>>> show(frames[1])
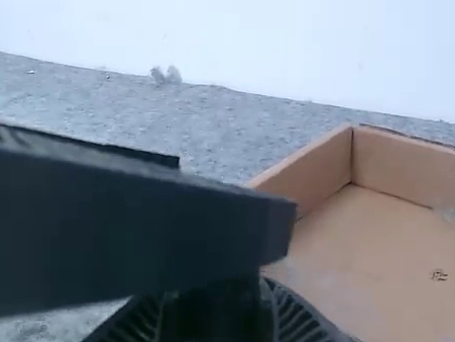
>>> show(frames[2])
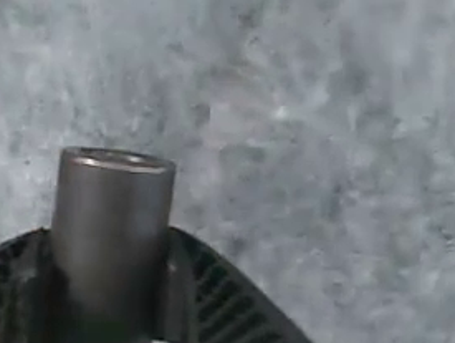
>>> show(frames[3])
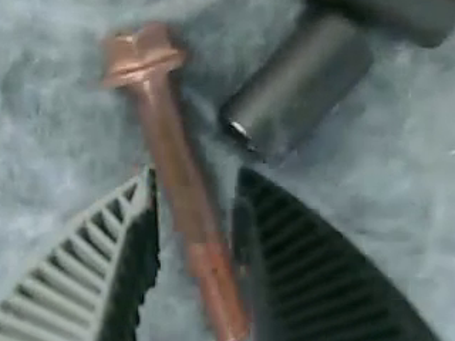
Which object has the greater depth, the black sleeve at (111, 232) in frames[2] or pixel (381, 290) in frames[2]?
pixel (381, 290) in frames[2]
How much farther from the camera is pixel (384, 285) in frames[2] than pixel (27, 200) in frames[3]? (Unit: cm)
2.2 cm
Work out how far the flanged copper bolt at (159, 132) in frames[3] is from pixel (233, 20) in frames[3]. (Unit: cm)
3.0 cm
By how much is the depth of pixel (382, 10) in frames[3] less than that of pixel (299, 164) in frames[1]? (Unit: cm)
12.1 cm
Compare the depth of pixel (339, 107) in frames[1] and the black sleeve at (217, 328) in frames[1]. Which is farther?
pixel (339, 107) in frames[1]
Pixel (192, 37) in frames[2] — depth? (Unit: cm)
14.3 cm
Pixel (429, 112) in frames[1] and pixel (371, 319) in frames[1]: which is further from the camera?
pixel (429, 112) in frames[1]
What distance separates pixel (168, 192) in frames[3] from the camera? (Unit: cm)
13.5 cm
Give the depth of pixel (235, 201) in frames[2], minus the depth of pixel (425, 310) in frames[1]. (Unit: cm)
-5.1 cm
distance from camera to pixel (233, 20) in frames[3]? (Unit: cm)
13.7 cm
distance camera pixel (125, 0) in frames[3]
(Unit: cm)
13.2 cm
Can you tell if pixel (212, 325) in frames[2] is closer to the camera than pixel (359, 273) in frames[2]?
yes
